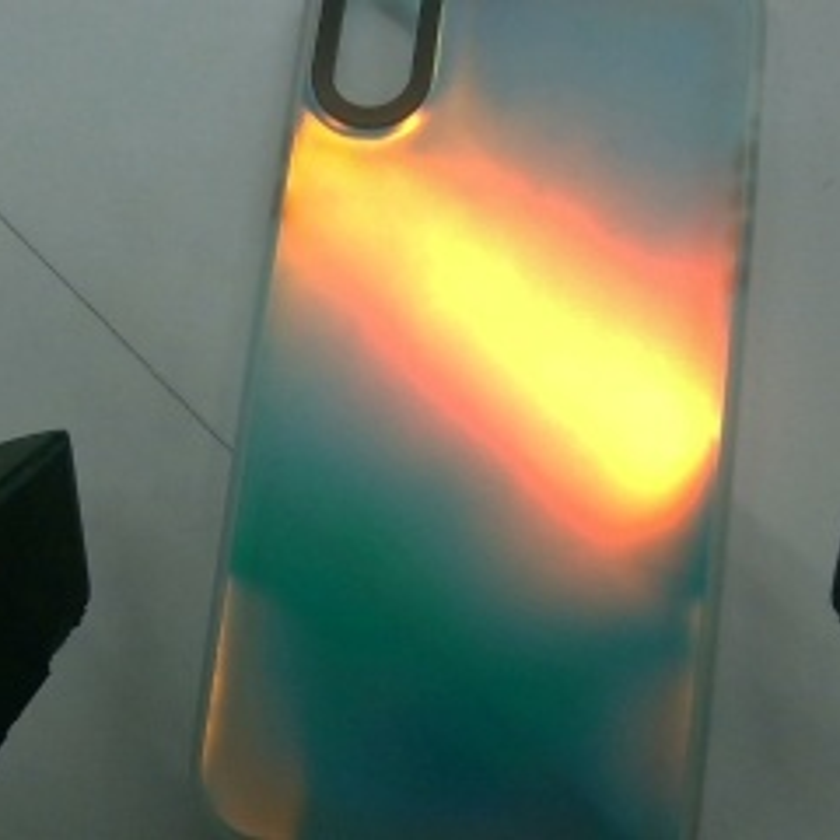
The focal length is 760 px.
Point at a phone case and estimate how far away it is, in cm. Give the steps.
Position in the image: (488, 456)
Edges: (243, 396), (731, 440)
Size in the image = √((731 − 243)² + (440 − 396)²) = 490 px
Actual size ≈ 7.9 cm
Distance from the camera = focal length × actual size / size in the image = 760 × 7.9 / 490 = 12.3 cm
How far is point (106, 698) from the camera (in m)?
0.122
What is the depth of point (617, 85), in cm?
12.9
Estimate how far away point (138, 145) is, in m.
0.133
